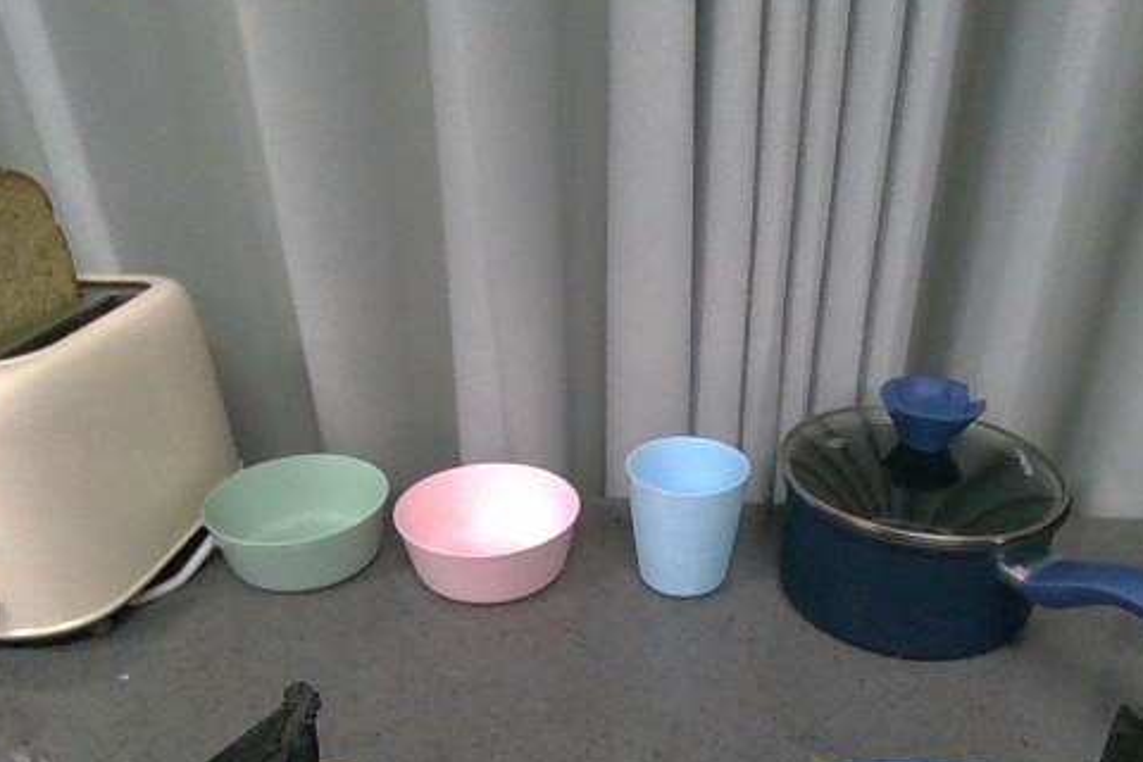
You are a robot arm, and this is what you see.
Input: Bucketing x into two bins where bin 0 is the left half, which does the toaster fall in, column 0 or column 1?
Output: column 0
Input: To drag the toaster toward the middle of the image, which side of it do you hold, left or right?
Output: right
